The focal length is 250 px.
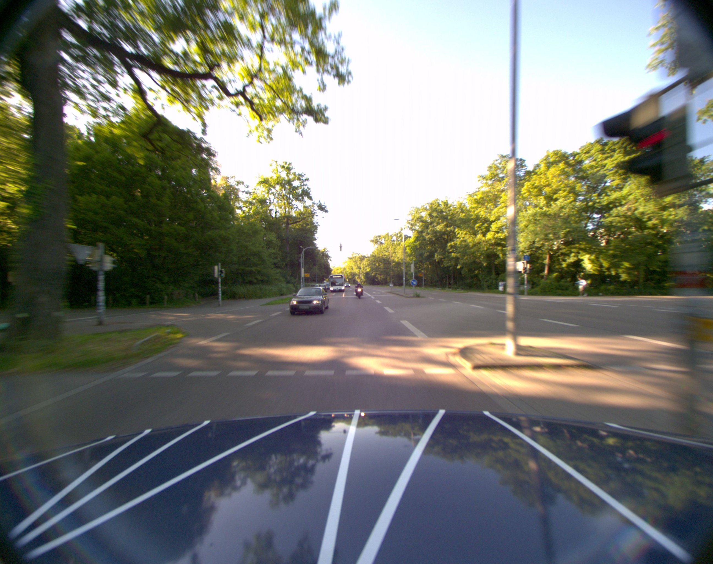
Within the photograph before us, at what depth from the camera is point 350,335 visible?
7.99m

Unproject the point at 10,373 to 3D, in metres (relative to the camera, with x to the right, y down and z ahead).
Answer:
(-6.60, 1.68, 4.75)

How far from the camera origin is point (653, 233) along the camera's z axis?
2481cm

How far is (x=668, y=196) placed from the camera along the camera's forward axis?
22.8m

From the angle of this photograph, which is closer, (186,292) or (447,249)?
(186,292)

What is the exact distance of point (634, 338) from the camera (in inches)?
268

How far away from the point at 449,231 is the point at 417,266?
1025 centimetres

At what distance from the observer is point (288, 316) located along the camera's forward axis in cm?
1298

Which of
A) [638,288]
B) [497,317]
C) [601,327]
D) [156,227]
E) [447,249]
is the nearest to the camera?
[601,327]

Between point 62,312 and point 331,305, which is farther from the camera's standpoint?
point 331,305

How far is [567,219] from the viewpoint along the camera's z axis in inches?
915

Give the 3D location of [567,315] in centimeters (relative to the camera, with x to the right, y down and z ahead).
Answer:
(937, 136, 1121)

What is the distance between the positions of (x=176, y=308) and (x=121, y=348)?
1427 centimetres

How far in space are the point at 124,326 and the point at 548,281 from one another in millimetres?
31776

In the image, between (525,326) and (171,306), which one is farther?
(171,306)

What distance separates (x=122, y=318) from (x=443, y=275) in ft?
157

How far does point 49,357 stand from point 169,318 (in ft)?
27.7

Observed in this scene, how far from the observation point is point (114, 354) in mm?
5961

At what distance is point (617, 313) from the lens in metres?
11.4

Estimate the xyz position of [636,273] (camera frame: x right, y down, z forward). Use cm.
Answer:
(2745, -111, 2471)

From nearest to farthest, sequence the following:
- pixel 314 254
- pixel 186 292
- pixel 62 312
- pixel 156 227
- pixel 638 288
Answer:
1. pixel 62 312
2. pixel 156 227
3. pixel 186 292
4. pixel 638 288
5. pixel 314 254

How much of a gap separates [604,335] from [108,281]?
38.1 m

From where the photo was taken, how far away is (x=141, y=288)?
19287mm
